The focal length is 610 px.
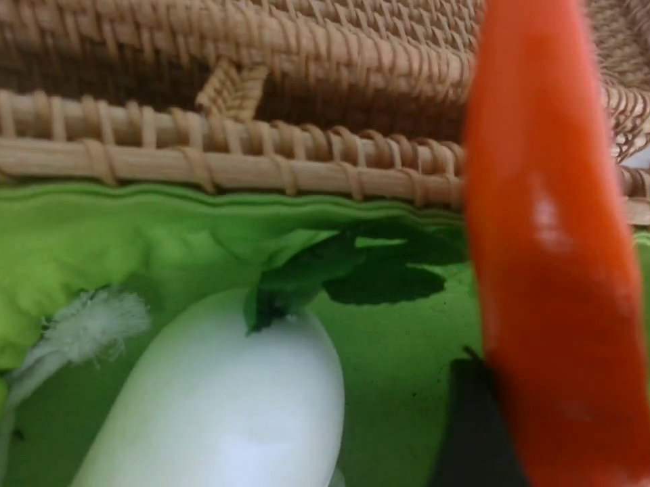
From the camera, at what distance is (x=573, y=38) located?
9.0 cm

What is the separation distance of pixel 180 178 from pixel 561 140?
6.2cm

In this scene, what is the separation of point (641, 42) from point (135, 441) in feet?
0.702

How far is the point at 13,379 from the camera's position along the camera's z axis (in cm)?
18.7

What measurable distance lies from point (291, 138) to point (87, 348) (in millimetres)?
113

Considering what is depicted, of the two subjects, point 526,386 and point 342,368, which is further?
point 342,368

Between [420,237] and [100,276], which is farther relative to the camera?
[100,276]

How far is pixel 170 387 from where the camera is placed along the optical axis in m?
0.153

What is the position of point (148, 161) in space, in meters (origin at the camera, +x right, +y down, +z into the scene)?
(-0.029, -0.013, 0.103)

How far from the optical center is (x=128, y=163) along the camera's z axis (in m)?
0.102

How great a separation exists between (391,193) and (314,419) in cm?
6.8

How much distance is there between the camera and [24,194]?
0.100 metres

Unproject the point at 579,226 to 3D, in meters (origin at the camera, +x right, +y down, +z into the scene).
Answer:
(0.039, -0.003, 0.091)

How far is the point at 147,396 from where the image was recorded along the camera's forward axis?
0.155 metres

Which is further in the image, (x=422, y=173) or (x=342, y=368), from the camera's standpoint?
(x=342, y=368)

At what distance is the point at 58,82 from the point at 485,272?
3.77 inches

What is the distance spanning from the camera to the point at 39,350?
186mm

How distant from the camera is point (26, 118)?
0.102 metres

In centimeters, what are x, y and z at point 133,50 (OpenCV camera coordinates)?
(-3.9, -4.0, 13.0)

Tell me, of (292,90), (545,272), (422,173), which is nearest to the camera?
(545,272)

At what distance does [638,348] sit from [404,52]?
0.276 ft

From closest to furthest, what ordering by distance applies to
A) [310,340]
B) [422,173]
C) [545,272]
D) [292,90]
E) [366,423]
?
[545,272] → [422,173] → [292,90] → [310,340] → [366,423]

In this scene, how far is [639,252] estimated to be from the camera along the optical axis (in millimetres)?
141
